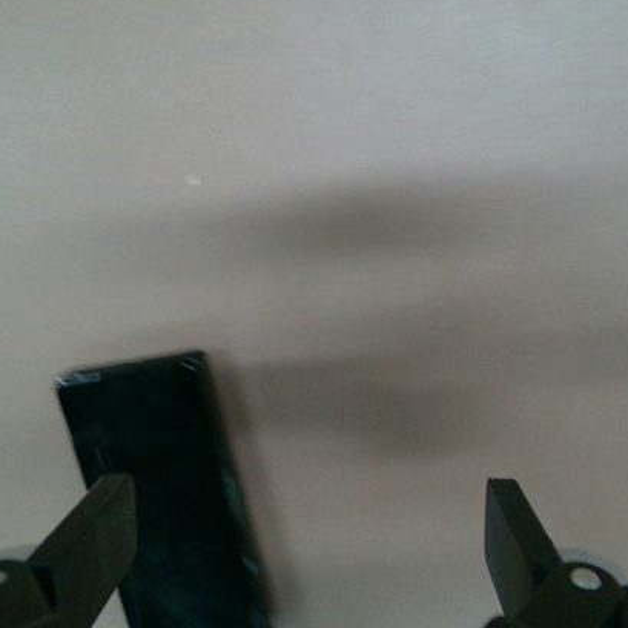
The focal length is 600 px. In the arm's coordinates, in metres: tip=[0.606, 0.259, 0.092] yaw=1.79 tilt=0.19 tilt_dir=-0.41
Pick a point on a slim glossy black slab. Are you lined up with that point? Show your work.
Slim glossy black slab: pixel (169, 484)
Spot straight below the gripper: (350, 354)
Error right in the image ≈ -0.083 m
Error up in the image ≈ -0.061 m
Image right, in the arm's axes = (cos(yaw), sin(yaw)) = (cos(1.79), sin(1.79)) = (-0.217, 0.976)
Image up, in the arm's axes = (-sin(yaw), cos(yaw)) = (-0.976, -0.217)
Move = error right · image right + error up · image up = -0.083 · (-0.217, 0.976) + (-0.061) · (-0.976, -0.217) = (0.078, -0.068) m
Goal = tip + move = (0.606, 0.259) + (0.078, -0.068) = (0.684, 0.191) m
Distance to move = √(0.078² + (-0.068)²) = 0.103 m
Lined up (within 0.02 m)? 0.103 ≥ 0.02, so no
